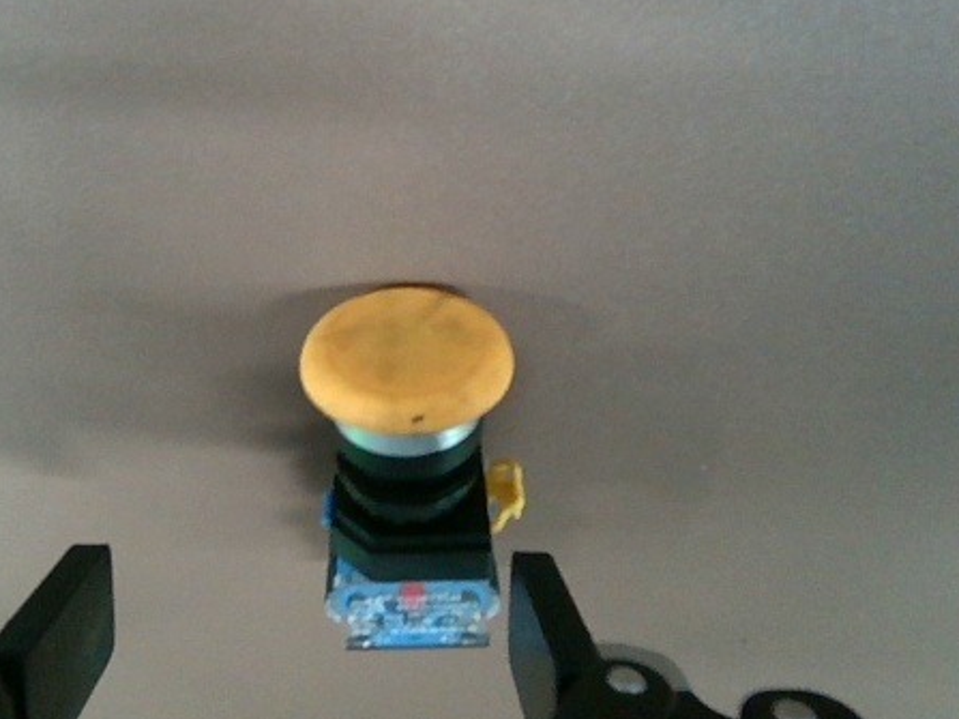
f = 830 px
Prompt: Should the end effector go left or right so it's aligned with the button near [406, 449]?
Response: Right.

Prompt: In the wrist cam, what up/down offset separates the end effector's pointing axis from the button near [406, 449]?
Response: 3.7 centimetres up.

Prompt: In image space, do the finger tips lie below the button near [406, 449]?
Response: Yes.

